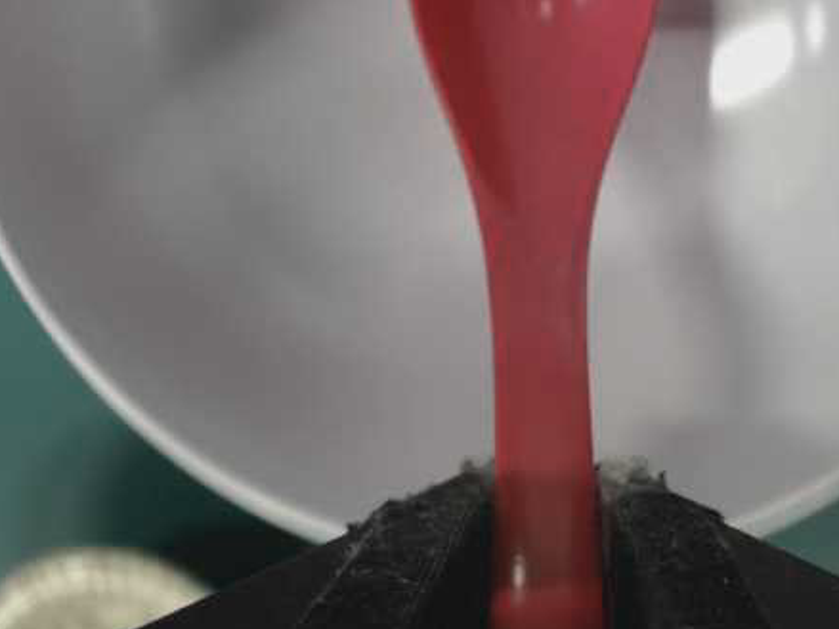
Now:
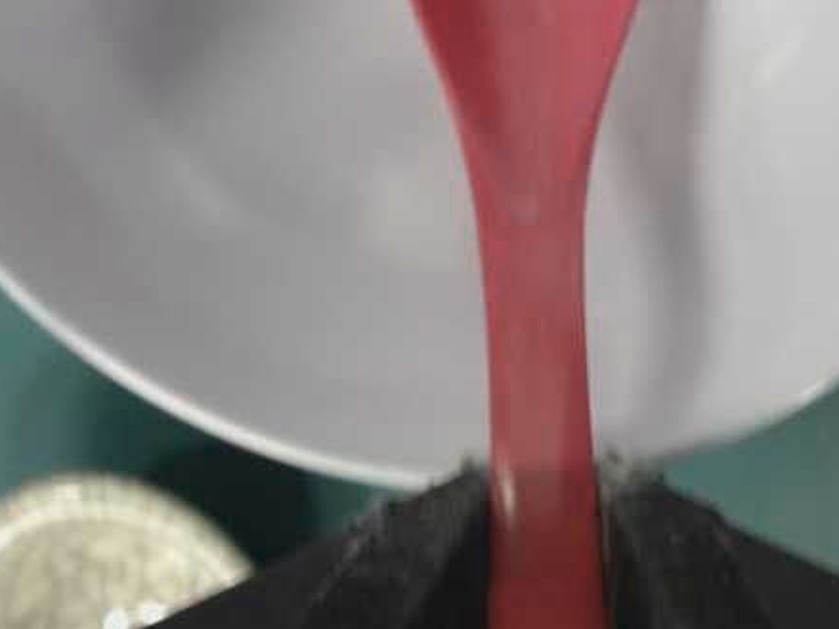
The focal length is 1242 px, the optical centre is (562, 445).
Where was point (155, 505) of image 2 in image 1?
[172, 581]
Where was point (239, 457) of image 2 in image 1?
[248, 536]
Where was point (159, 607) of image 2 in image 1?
out of view
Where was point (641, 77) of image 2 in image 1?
[659, 221]
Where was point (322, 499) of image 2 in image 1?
hidden
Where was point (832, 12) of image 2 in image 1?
out of view
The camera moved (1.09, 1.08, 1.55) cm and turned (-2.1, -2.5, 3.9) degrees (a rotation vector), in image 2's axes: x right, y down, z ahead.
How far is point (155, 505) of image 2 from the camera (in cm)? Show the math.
Same point in image 1: (172, 581)
Lens distortion: small
Corrected for the turn = (172, 581) rotated by (2.1, 2.5, -3.9) degrees = (240, 558)
Parallax in x = 240 − 155 = 85 px
Pixels from centre = 240 − 562 = -322 px
Depth = (focal length × move right − pixels from centre × move ahead) / parallax = (1242 × 1.09 − (-322) × 1.55) / 85 = (1353.78 − (-499.1)) / 85 = 1852.88 / 85 = 21.8 cm
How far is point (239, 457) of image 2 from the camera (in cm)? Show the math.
Same point in image 1: (248, 536)
Lens distortion: small
Corrected for the turn = (248, 536) rotated by (2.1, 2.5, -3.9) degrees = (311, 509)
Parallax in x = 311 − 239 = 72 px
Pixels from centre = 311 − 562 = -251 px
Depth = (focal length × move right − pixels from centre × move ahead) / parallax = (1242 × 1.09 − (-251) × 1.55) / 72 = (1353.78 − (-389.05)) / 72 = 1742.83 / 72 = 24.2 cm
